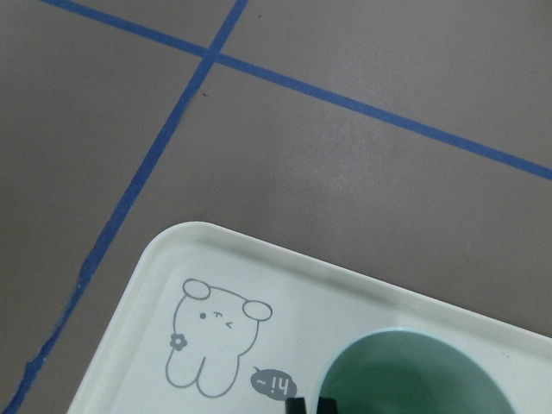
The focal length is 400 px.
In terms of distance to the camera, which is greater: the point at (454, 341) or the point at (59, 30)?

the point at (59, 30)

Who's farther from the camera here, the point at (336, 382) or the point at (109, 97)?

the point at (109, 97)

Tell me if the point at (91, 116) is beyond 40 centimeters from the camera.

no

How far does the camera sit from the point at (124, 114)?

30.2 centimeters

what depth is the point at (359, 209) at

29.0 centimeters

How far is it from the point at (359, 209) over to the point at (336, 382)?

12.7 centimeters

